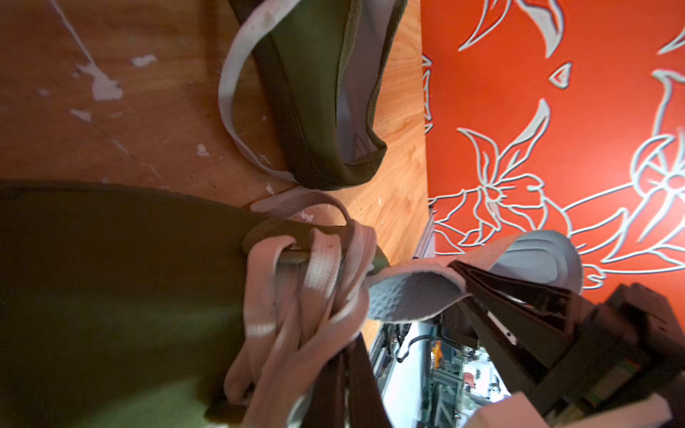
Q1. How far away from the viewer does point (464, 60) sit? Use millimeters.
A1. About 539 millimeters from the camera.

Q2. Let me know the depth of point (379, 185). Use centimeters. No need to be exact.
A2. I'd estimate 35 centimeters.

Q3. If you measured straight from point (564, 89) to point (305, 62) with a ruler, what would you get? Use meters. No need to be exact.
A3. Approximately 0.59 meters.

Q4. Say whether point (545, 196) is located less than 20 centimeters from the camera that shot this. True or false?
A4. False.

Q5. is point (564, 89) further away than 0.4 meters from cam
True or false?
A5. True.

